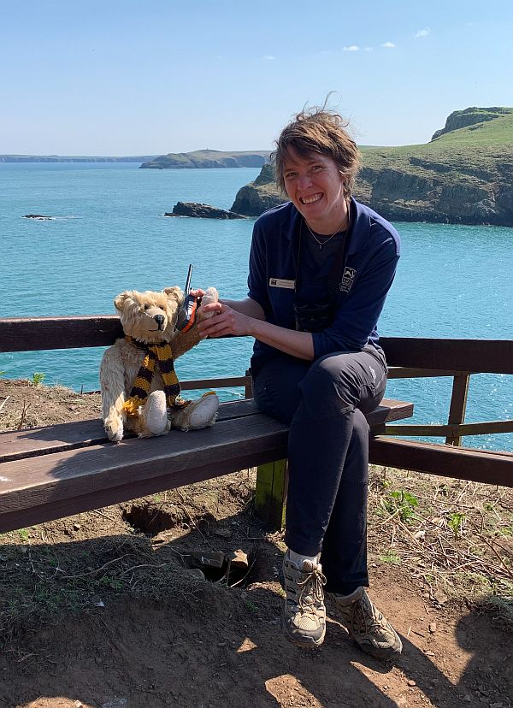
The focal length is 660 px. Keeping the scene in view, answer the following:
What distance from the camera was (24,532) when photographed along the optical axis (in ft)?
12.0

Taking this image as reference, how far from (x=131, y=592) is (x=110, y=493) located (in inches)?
29.0

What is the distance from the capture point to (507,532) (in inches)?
164

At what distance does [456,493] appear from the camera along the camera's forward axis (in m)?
4.68

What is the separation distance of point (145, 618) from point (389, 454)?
5.09 ft

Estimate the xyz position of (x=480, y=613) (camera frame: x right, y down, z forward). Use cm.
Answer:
(116, 134, 343)

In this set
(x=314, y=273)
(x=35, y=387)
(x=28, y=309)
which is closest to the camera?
(x=314, y=273)

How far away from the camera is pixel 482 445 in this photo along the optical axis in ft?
45.1

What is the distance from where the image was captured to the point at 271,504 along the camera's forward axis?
4.21m

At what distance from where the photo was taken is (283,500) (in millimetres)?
4152

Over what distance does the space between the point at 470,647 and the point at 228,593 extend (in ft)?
3.97

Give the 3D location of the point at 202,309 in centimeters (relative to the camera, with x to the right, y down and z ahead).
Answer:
(-26, -21, 318)

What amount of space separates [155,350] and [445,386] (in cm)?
1584

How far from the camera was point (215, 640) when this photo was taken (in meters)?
3.07

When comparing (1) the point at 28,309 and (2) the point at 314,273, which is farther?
(1) the point at 28,309

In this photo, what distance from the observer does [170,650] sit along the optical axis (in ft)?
9.66

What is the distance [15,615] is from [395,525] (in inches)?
91.9

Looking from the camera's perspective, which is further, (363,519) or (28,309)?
(28,309)

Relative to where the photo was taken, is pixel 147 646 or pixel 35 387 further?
pixel 35 387

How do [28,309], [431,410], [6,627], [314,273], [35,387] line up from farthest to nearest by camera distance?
[28,309] → [431,410] → [35,387] → [314,273] → [6,627]

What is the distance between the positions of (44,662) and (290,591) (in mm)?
1054

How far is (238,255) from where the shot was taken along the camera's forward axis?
4638 cm

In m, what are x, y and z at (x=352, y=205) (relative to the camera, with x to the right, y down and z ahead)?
(0.48, -0.74, 3.32)
